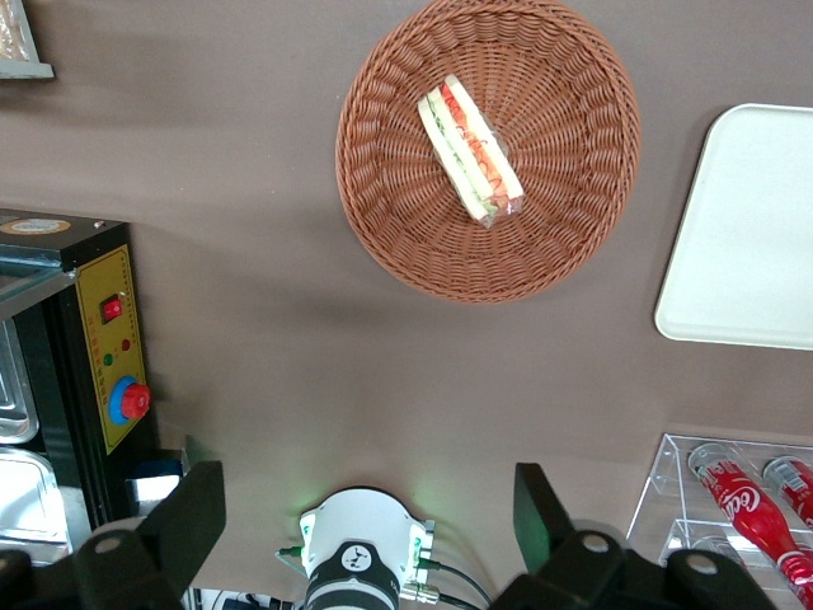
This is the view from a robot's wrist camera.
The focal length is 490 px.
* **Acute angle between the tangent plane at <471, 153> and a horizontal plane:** 43 degrees
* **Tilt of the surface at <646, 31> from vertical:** 90 degrees
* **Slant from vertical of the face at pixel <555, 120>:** 85 degrees
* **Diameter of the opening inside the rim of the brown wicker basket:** 10.8 inches
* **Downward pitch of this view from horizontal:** 67 degrees
